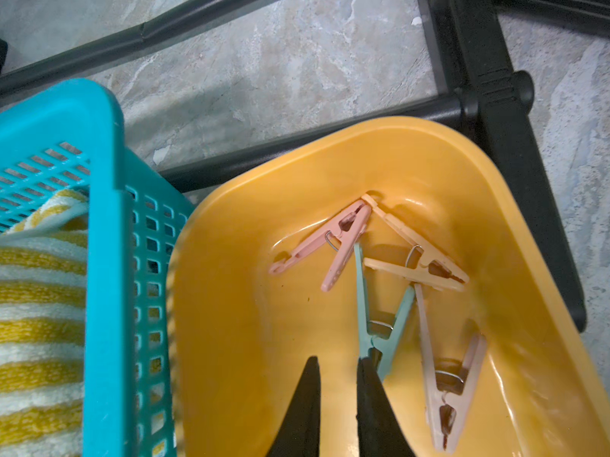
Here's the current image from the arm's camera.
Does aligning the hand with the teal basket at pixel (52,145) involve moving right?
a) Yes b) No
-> b
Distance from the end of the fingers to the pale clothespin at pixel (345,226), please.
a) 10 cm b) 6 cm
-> a
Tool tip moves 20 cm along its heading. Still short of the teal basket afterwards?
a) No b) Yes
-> a
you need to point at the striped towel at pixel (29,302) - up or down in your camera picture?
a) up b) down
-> a
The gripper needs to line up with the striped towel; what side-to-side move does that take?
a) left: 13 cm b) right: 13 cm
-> a
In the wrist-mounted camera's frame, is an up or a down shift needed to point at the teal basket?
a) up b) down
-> a
